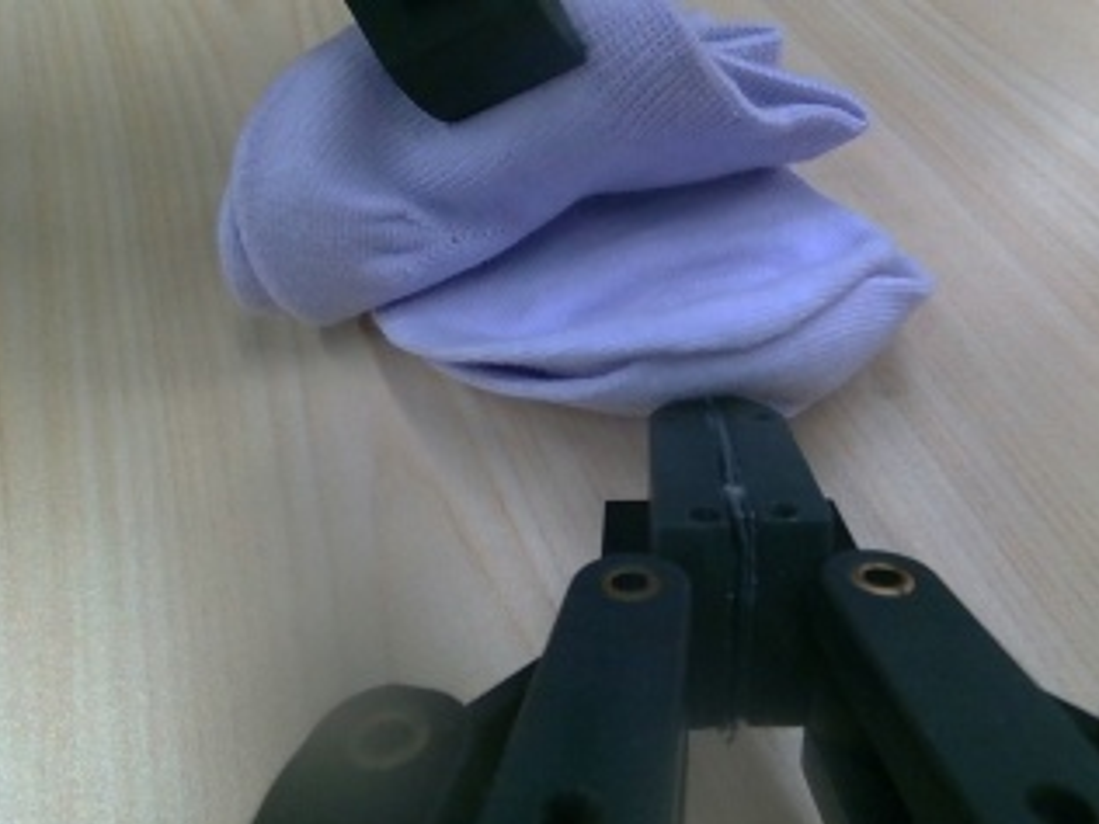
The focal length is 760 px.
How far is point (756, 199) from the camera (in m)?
0.108
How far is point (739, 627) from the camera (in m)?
0.071
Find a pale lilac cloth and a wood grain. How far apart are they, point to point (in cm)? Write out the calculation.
Pale lilac cloth: pixel (394, 206), depth ≈ 11.0 cm
Wood grain: pixel (241, 526), depth ≈ 11.3 cm
Difference across the image ≈ 5.3 cm
Depth difference = 11.3 - 11.0 = 0.3 cm
Distance = √(difference across the image² + depth difference²) = √(5.3² + 0.3²) = 5.3 cm
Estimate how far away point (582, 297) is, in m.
0.102
